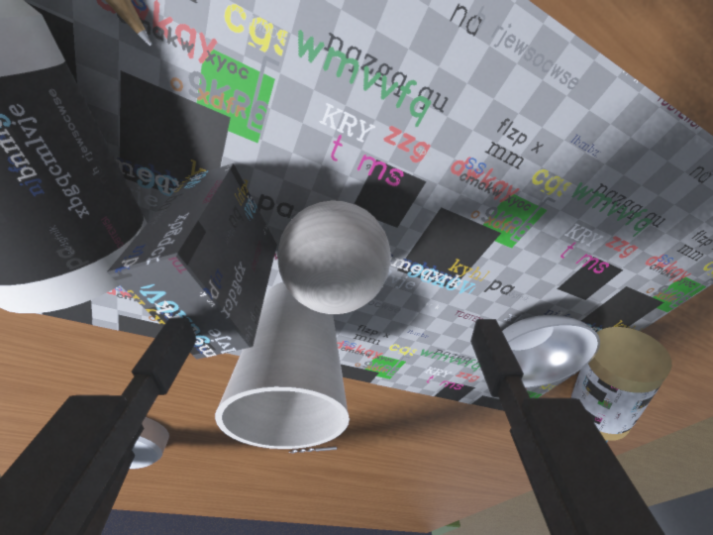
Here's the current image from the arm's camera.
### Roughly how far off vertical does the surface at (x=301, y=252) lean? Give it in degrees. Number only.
40

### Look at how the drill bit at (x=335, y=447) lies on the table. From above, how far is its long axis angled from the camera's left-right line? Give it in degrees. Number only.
4

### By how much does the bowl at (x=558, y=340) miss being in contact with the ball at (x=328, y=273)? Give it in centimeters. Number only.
11.2

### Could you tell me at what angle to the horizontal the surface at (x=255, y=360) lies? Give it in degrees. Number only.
83

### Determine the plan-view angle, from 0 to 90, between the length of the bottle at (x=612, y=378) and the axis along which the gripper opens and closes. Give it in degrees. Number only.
76

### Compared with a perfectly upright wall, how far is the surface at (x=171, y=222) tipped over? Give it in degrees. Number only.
0

